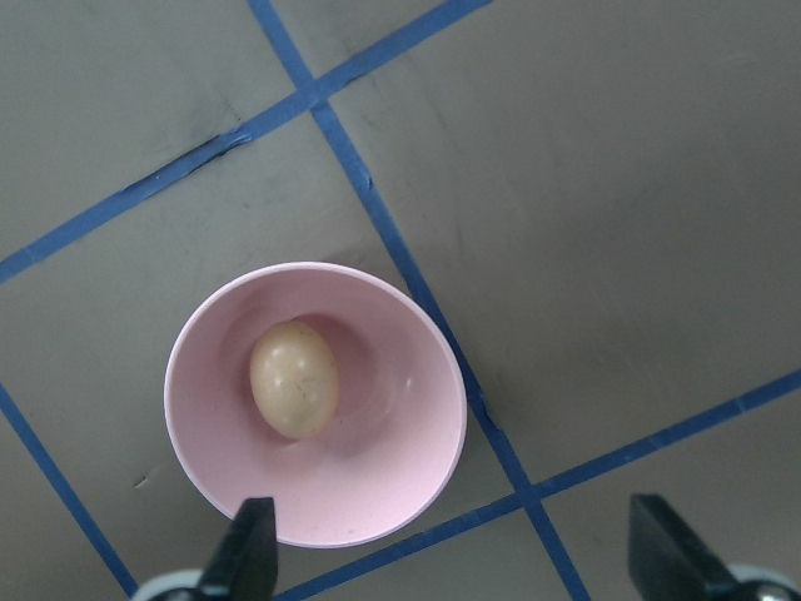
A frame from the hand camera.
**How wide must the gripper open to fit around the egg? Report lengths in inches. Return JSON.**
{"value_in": 1.7}

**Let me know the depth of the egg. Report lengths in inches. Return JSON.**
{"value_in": 10.9}

